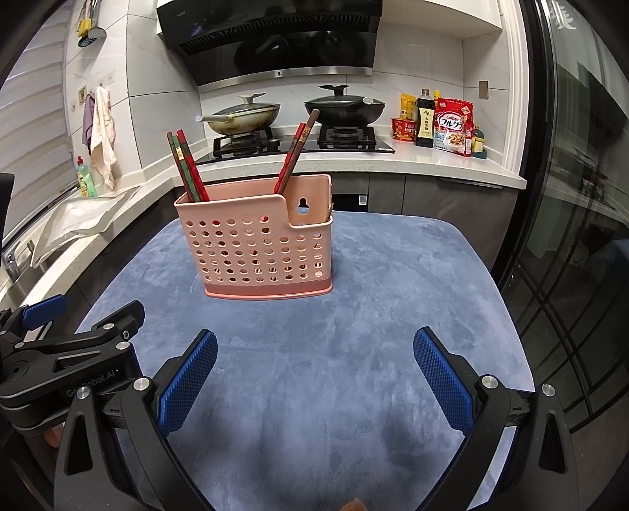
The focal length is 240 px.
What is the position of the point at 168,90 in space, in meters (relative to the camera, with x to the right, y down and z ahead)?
(-0.663, -0.777, 0.727)

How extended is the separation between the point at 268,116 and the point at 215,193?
736 mm

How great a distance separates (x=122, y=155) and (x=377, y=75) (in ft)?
4.02

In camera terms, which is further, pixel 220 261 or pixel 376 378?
pixel 220 261

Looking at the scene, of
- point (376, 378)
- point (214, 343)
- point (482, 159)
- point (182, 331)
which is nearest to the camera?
point (214, 343)

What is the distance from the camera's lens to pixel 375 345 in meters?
0.26

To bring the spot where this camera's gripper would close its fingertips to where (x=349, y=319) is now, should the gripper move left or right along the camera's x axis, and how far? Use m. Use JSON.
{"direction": "right", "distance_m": 0.040}

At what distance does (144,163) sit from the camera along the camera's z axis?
0.71 metres

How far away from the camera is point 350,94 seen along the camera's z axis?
1.01m

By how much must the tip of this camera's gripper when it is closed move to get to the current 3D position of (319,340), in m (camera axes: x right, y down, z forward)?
(0.002, 0.052, 0.144)

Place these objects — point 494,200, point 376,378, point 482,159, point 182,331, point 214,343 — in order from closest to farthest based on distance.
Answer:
point 214,343 → point 376,378 → point 182,331 → point 494,200 → point 482,159

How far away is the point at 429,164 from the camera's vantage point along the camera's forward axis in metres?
0.67

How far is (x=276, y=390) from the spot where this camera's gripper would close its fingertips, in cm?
13.9

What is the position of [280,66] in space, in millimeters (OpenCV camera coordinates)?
(-172, -942, 866)

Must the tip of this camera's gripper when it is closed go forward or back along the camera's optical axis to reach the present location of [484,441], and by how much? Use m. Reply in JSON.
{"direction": "back", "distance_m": 0.087}

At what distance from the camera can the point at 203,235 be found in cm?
27.2

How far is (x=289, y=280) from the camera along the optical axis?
31.5 centimetres

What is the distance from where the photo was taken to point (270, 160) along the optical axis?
0.72 m

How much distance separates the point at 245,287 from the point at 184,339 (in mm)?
110

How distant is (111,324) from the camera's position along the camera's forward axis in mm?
96

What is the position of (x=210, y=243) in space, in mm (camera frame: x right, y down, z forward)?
(-128, -26, 277)

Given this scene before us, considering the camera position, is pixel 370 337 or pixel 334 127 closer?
pixel 370 337

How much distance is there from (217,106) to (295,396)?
54.90 inches

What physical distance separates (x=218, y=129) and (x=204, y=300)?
805 mm

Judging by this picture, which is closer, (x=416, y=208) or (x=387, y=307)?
(x=387, y=307)

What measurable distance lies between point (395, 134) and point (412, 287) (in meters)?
0.96

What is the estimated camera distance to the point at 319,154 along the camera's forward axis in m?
0.75
